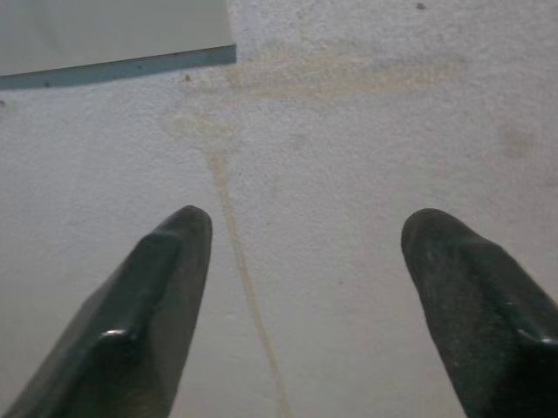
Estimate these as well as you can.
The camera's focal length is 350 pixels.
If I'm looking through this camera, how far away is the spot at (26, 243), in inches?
14.7 in.
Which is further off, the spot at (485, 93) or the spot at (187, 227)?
The spot at (485, 93).
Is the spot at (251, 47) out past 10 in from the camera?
No.
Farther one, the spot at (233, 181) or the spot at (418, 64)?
The spot at (233, 181).
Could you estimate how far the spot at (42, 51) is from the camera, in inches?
9.6 in.
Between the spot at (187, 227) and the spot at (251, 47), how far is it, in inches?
6.1 in.
